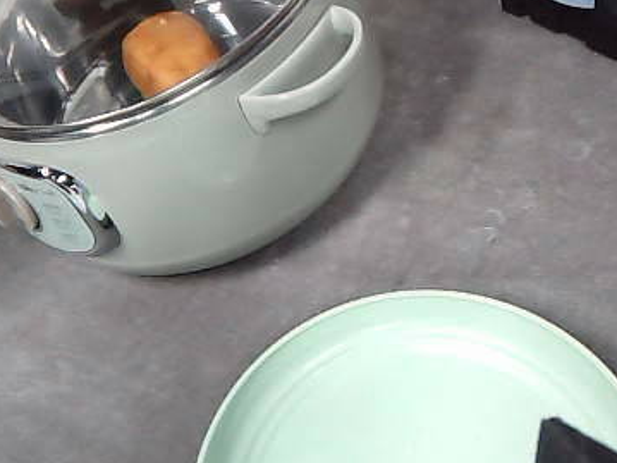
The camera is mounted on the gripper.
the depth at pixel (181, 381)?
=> 16.8 inches
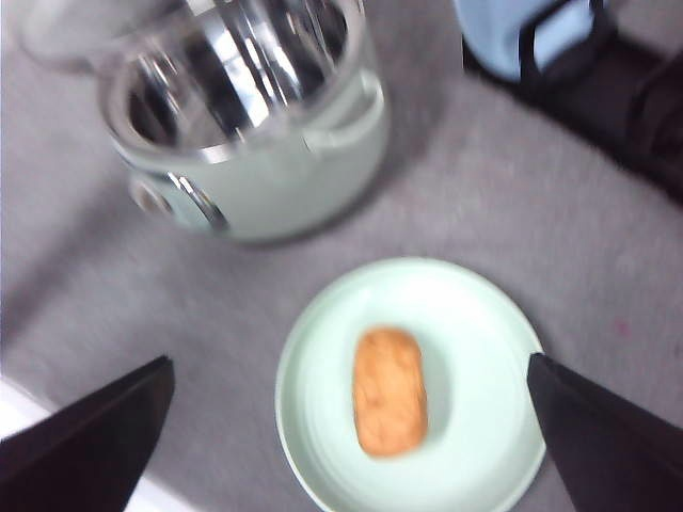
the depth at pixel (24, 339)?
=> 19.0 inches
